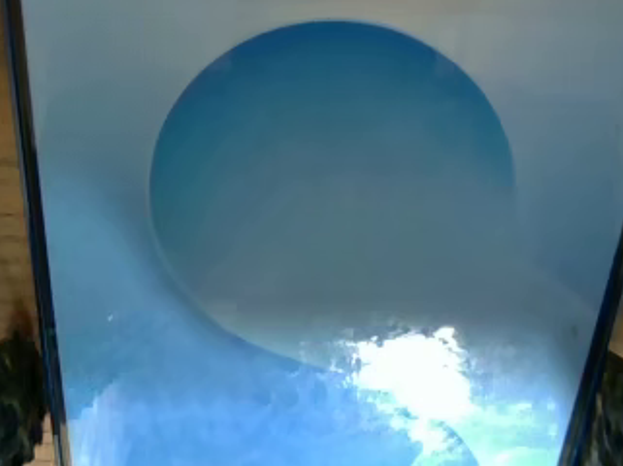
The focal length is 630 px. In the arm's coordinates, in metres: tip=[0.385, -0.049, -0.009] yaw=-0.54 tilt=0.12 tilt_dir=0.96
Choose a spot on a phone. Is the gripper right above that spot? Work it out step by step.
Phone: at (352, 8)
Going straight down, the gripper lands at: (297, 387)
Gap right in the image ≈ 0.006 m
Gap up in the image ≈ 0.057 m
Image right, in the arm's axes = (cos(yaw), sin(yaw)) = (cos(-0.54), sin(-0.54)) = (0.858, -0.514)
Image up, in the arm's axes = (-sin(yaw), cos(yaw)) = (0.514, 0.858)
Move = gap right · image right + gap up · image up = 0.006 · (0.858, -0.514) + 0.057 · (0.514, 0.858) = (0.034, 0.046) m
Goal = tip + move = (0.385, -0.049) + (0.034, 0.046) = (0.419, -0.003) m
Length of the move = √(0.034² + 0.046²) = 0.057 m
Lined up (within 0.02 m)? 0.057 ≥ 0.02, so no
